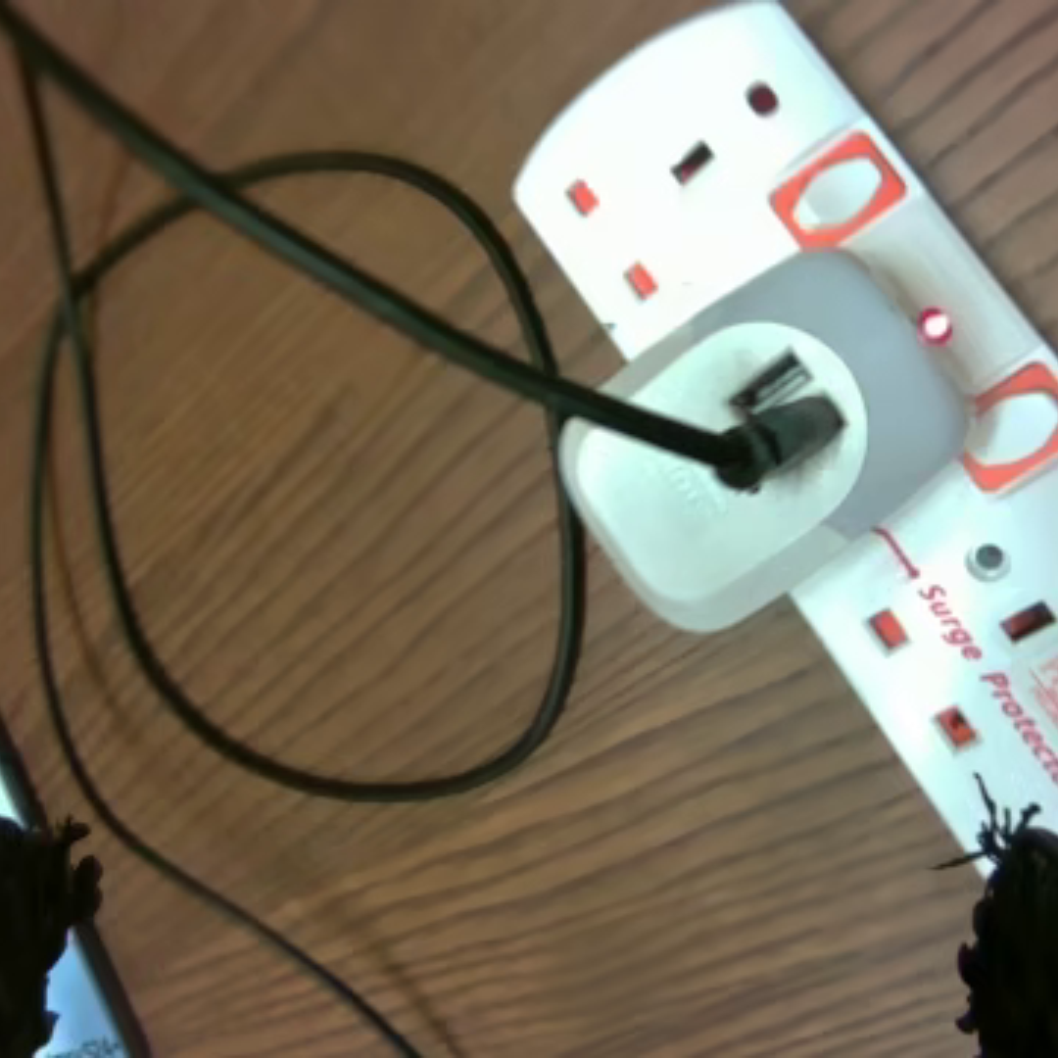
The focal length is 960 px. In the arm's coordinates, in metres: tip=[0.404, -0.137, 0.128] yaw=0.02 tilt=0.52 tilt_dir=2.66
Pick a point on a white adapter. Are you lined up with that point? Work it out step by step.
White adapter: at (712, 548)
Where the gripper would land: (787, 603)
Gap right in the image ≈ -0.008 m
Gap up in the image ≈ 0.017 m
Image right, in the arm's axes = (cos(yaw), sin(yaw)) = (cos(0.02), sin(0.02)) = (1.000, 0.020)
Image up, in the arm's axes = (-sin(yaw), cos(yaw)) = (-0.020, 1.000)
Move = gap right × image right + gap up × image up = -0.008 × (1.000, 0.020) + 0.017 × (-0.020, 1.000) = (-0.008, 0.017) m
Target = tip + move = (0.404, -0.137) + (-0.008, 0.017) = (0.396, -0.120) m
Distance to move = √((-0.008)² + 0.017²) = 0.019 m
Lined up (within 0.02 m)? 0.019 < 0.02, so yes
